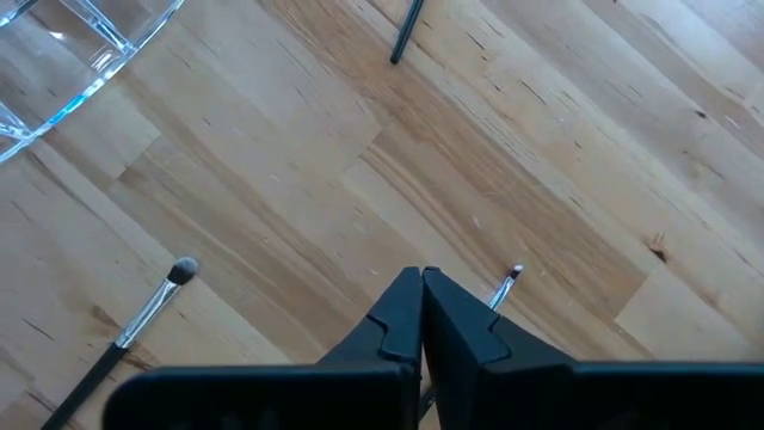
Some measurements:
Please find the distance between the brush @ x=505, y=287 and the gripper's fingertips. Report lengths in mm.
Answer: 121 millimetres
